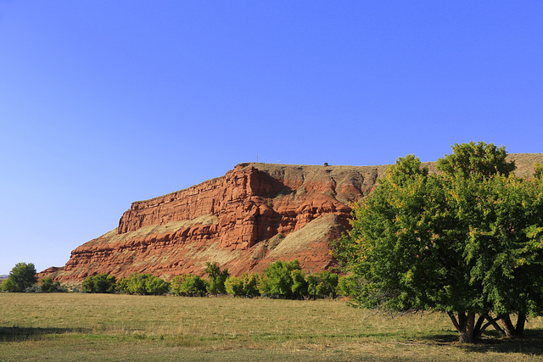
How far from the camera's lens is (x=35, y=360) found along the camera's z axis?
1484 centimetres

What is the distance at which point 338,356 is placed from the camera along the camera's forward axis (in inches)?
661

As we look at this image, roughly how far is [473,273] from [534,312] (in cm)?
278

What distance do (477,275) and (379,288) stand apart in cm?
446

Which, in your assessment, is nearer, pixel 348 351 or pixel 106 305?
pixel 348 351

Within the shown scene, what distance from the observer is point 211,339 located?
71.5ft

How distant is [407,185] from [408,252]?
3.68m

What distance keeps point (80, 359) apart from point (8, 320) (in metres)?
22.0

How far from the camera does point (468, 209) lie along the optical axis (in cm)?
1834

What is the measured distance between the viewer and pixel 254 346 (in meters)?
19.4

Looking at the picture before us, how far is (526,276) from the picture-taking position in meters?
17.8

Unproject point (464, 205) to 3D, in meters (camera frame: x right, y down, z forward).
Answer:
(8.60, 1.10, 18.12)

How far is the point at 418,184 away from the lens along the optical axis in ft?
63.0

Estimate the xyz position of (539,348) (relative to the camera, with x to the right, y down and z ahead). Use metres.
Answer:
(12.48, 7.83, 18.97)

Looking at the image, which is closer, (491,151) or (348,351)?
(348,351)

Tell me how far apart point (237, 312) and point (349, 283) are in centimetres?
2075

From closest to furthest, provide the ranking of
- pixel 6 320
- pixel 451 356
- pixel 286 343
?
pixel 451 356
pixel 286 343
pixel 6 320

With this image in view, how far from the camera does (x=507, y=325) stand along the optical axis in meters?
22.8

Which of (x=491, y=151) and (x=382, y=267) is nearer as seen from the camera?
(x=382, y=267)

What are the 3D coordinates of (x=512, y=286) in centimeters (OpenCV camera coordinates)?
(1037, 457, 1755)

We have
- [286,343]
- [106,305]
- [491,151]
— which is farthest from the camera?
[106,305]

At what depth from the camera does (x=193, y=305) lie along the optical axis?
179 feet

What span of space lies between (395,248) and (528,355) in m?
6.79
